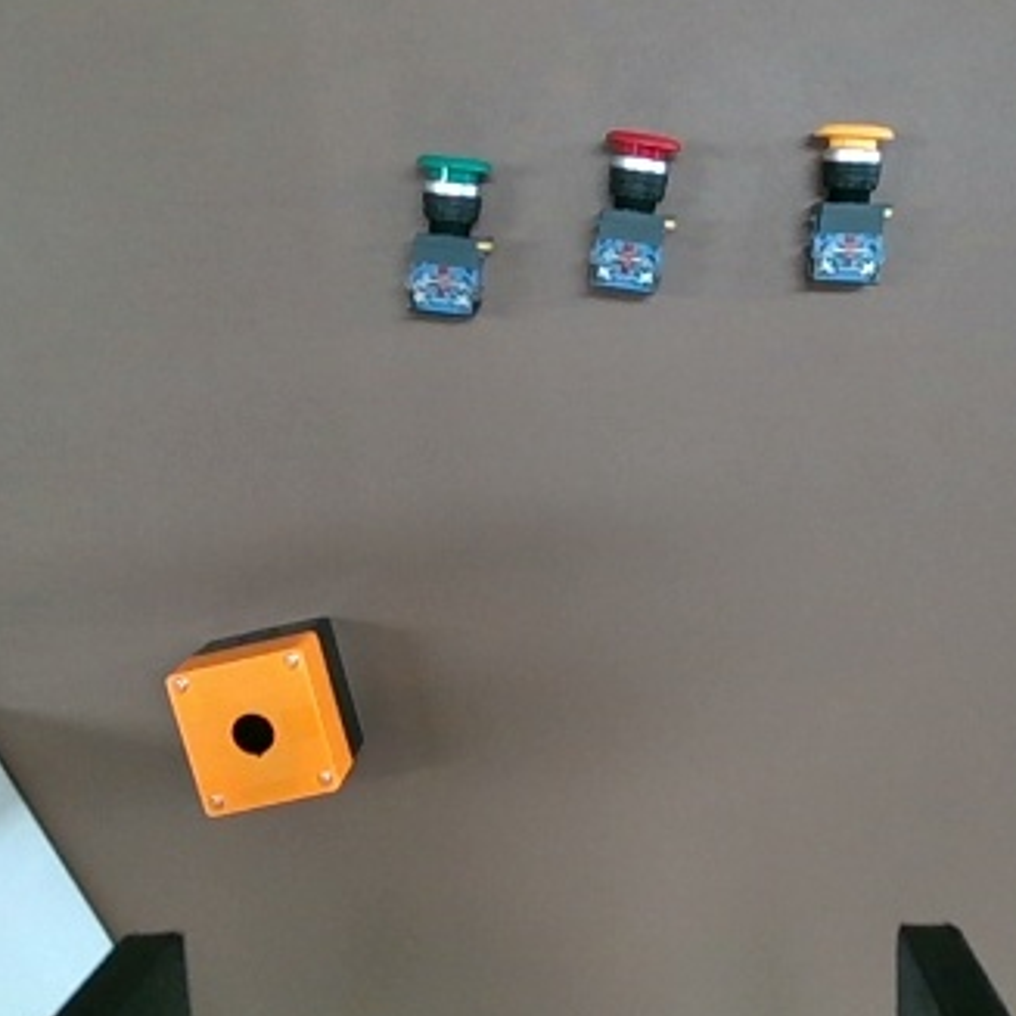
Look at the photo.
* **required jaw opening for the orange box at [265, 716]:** 8.3 cm
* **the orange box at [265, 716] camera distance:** 60.3 cm
